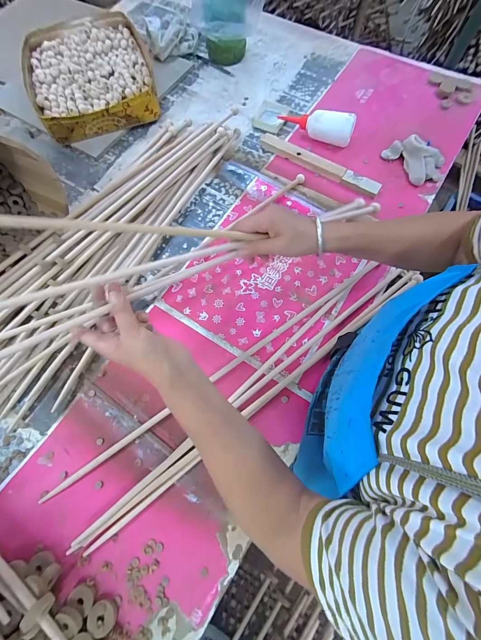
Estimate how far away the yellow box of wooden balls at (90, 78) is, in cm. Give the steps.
Opposite edges: (26, 94), (152, 59)
Real size ≈ 33.3 cm
Size in pixels = √((152 - 26)² + (94 - 59)²) = 131 px
Focal length ≈ 280 px
Distance from the camera = focal length × real size / size in pixels = 280 × 33.3 / 131 = 71.2 cm
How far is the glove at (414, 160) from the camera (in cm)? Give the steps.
Opposite edges: (393, 141), (439, 181)
Real size ≈ 13.3 cm
Size in pixels = √((439 - 393)² + (181 - 141)²) = 61 px
Distance from the camera = focal length × real size / size in pixels = 280 × 13.3 / 61 = 61.0 cm
